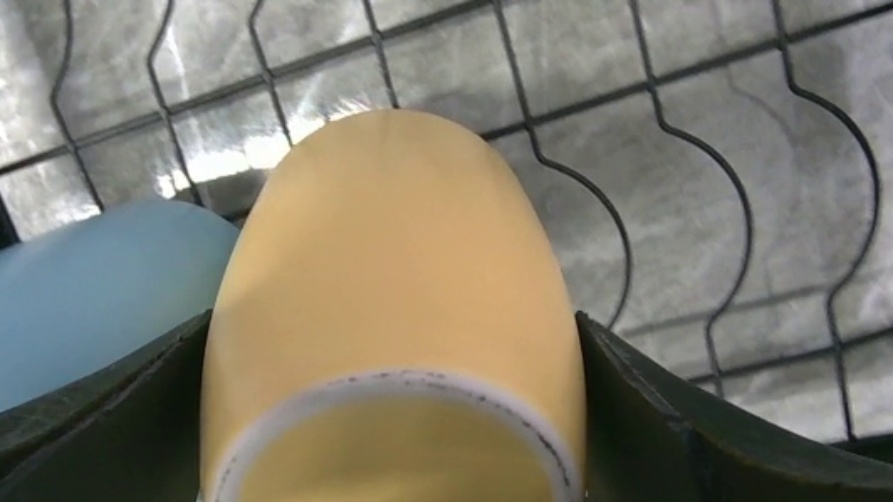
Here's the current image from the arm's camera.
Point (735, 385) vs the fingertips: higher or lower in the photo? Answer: lower
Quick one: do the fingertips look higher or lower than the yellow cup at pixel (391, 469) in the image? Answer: higher
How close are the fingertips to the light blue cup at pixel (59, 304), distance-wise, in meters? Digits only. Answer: 0.072
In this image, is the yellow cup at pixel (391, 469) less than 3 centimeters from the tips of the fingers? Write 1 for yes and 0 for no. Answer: 0
